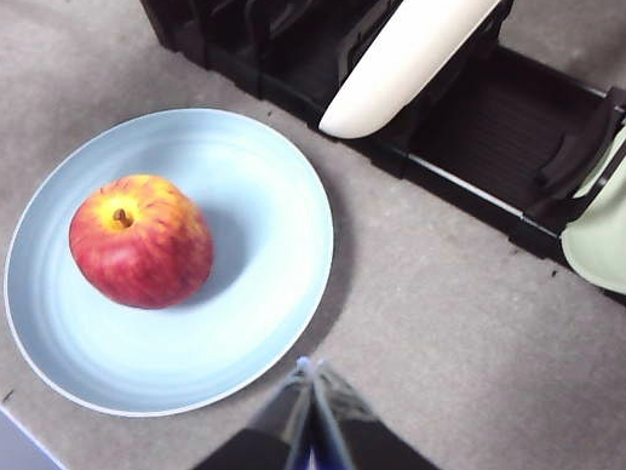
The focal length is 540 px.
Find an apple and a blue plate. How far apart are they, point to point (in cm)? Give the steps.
Apple: pixel (141, 239), depth ≈ 27.6 cm
Blue plate: pixel (116, 359), depth ≈ 32.2 cm
Difference across the image ≈ 7.4 cm
Depth difference = 32.2 - 27.6 = 4.6 cm
Straight-line distance = √(difference across the image² + depth difference²) = √(7.4² + 4.6²) = 8.7 cm
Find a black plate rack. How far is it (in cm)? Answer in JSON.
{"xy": [504, 135], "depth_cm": 35.6}
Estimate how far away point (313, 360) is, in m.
0.317
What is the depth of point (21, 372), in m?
0.330
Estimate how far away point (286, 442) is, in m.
0.092
